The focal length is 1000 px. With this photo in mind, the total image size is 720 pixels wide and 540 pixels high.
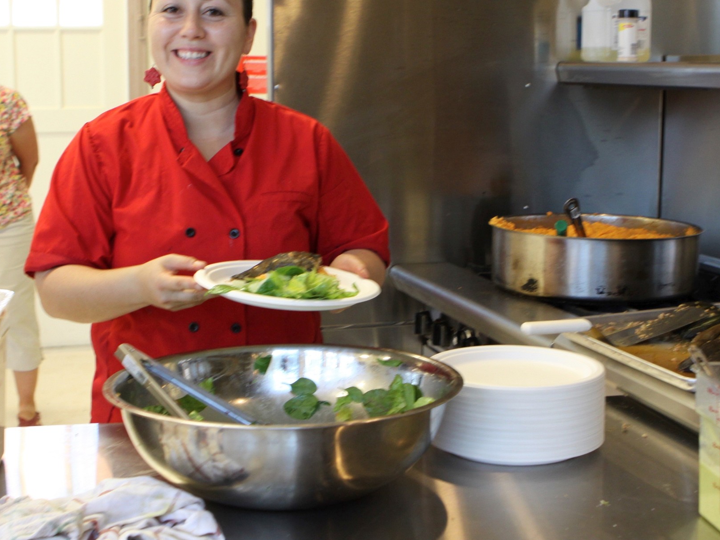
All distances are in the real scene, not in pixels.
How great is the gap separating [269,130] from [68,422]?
116 inches

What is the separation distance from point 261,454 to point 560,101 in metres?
2.03

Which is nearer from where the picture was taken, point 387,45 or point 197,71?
point 197,71

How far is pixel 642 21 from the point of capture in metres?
2.66

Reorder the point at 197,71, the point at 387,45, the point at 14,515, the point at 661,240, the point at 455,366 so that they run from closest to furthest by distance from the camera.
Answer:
the point at 14,515 < the point at 455,366 < the point at 197,71 < the point at 661,240 < the point at 387,45

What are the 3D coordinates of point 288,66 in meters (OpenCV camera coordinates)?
(-0.20, -0.55, 2.72)

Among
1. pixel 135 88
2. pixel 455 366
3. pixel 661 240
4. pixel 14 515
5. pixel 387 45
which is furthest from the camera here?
pixel 135 88

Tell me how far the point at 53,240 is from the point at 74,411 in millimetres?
3057

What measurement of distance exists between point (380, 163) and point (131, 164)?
1.08 meters

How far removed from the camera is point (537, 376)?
1.49 meters

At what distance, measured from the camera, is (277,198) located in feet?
6.12

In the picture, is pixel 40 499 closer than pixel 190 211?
Yes

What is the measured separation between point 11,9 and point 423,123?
339 cm

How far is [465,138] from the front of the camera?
2.85 m

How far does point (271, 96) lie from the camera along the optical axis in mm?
2728

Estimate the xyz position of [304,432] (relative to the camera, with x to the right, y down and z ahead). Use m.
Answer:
(-0.06, 0.18, 1.12)

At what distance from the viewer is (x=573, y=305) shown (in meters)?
2.24

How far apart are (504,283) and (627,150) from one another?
841mm

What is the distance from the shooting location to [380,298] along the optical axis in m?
2.87

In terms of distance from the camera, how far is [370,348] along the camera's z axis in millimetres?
1461

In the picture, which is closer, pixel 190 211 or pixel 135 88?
pixel 190 211

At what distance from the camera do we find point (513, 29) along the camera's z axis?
284 cm

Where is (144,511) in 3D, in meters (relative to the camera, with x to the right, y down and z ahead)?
(-0.25, 0.28, 1.18)
